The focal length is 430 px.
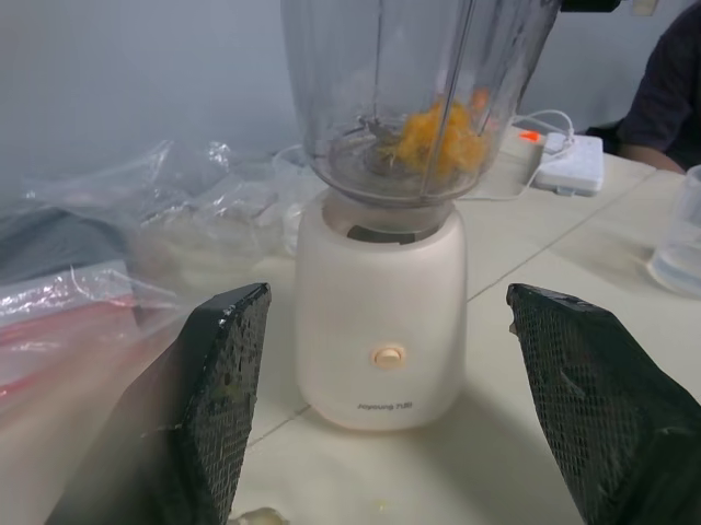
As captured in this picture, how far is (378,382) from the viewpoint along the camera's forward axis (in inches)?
11.38

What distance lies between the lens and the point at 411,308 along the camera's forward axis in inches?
10.36

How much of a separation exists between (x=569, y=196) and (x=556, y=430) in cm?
60.1

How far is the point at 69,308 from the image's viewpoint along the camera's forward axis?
0.363 meters

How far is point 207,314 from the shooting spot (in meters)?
0.077

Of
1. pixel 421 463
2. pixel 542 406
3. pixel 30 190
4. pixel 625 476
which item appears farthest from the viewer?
pixel 30 190

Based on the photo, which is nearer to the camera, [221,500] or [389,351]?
[221,500]

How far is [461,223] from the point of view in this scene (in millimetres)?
273

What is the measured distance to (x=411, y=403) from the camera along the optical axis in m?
0.304

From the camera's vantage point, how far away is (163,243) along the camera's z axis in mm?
463

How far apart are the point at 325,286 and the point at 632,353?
207 mm

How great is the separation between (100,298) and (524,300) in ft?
1.251

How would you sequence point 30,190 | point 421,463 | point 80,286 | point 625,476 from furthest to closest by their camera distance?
point 30,190 > point 80,286 > point 421,463 > point 625,476

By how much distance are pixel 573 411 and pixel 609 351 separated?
0.53 inches

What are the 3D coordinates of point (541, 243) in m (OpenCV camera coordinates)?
(0.223, -0.020, 0.510)

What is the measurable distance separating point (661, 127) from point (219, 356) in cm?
112.7

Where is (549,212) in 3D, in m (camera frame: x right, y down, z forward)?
(0.259, -0.063, 0.569)

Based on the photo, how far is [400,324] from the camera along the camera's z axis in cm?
26.7

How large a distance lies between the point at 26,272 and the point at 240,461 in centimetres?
41.3

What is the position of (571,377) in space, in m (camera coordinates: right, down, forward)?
(0.038, 0.020, 0.074)

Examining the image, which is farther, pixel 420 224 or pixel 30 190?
pixel 30 190

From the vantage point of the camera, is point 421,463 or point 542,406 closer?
point 542,406

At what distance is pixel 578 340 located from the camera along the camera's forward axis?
0.073 metres
